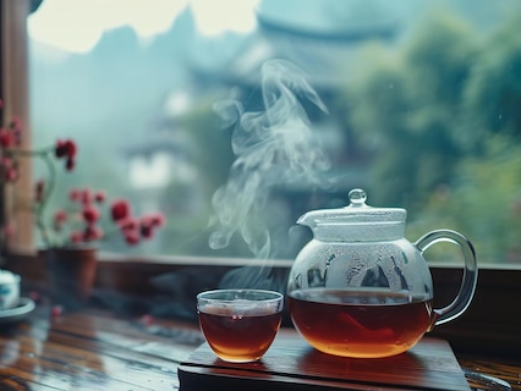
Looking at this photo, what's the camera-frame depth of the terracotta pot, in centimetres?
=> 92.5 centimeters
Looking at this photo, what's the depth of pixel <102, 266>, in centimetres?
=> 97.8 centimeters
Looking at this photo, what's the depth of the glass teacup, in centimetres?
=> 58.4 centimeters
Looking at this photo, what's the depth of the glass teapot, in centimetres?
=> 60.9 centimeters
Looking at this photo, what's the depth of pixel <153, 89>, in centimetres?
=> 110.3 centimeters
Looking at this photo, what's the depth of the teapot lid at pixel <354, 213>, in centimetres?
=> 61.3 centimeters
